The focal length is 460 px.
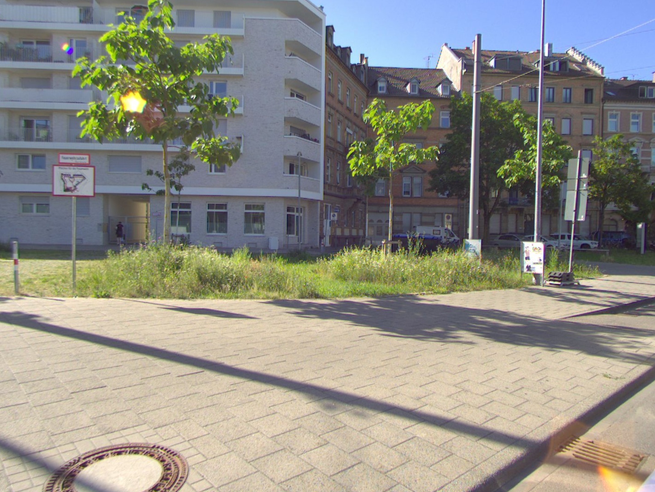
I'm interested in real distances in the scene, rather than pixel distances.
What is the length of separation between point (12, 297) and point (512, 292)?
10.5 meters

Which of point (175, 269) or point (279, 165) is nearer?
point (175, 269)

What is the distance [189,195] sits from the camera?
33879mm

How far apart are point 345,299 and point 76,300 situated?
4868 mm

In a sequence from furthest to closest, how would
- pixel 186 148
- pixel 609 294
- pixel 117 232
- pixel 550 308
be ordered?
pixel 117 232, pixel 609 294, pixel 186 148, pixel 550 308

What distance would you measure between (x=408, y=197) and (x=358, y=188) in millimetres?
9283

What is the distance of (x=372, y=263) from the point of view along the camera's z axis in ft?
42.1

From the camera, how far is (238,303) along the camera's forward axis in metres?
7.99

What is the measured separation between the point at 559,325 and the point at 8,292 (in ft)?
32.0

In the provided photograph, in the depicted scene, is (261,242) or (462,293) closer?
(462,293)

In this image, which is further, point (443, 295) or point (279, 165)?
point (279, 165)

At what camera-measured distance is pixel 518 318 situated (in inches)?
319

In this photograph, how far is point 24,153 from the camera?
32.6m

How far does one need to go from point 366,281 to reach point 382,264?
943 millimetres

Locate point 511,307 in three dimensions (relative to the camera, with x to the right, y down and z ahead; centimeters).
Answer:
(362, 116, 925)

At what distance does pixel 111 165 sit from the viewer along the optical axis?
3301cm

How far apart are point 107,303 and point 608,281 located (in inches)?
587

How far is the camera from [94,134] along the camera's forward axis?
10.7 metres

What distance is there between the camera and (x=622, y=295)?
12.1 m

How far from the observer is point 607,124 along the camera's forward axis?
52252 millimetres

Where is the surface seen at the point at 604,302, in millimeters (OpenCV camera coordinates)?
(6270, 1229, 10759)

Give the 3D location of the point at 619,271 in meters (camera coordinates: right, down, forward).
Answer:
(11.99, 1.00, 19.58)

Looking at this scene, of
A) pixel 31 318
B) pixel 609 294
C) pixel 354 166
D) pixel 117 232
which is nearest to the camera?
pixel 31 318
